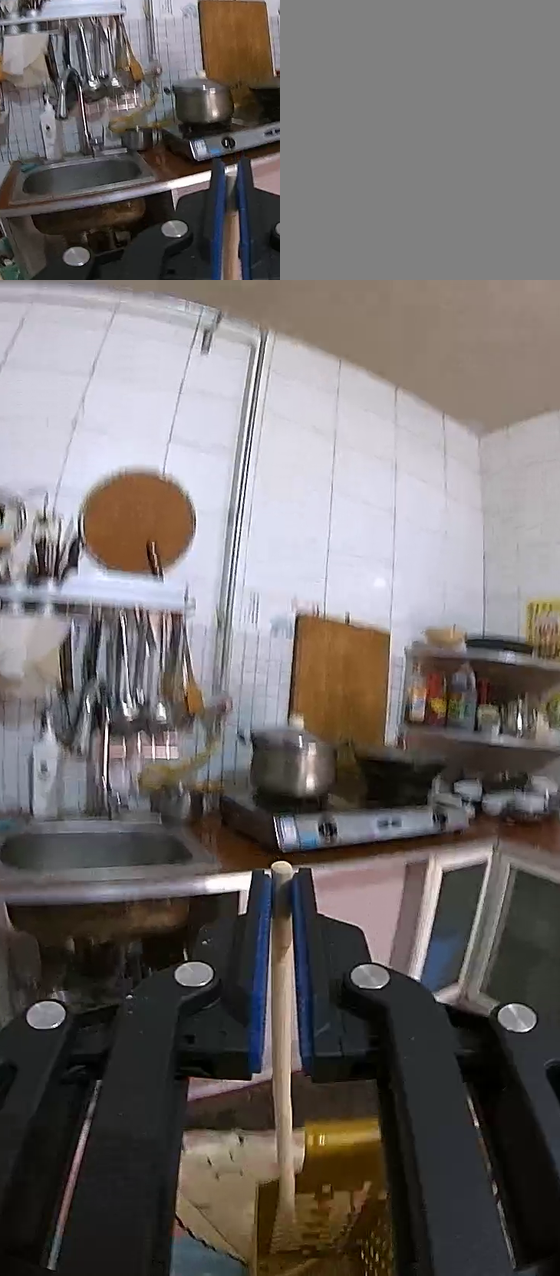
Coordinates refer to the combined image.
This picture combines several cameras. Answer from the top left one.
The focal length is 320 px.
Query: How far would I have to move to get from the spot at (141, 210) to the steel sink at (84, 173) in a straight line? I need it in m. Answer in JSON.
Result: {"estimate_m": 0.265}
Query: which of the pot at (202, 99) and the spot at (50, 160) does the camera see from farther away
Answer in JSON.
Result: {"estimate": "spot at (50, 160)"}
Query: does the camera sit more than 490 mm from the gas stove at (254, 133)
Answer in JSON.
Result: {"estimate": true}
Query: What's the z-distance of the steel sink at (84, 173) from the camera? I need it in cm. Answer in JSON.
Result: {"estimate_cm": 124.1}
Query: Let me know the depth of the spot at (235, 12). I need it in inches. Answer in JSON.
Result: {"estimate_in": 62.1}
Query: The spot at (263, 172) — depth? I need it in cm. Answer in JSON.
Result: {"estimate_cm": 119.6}
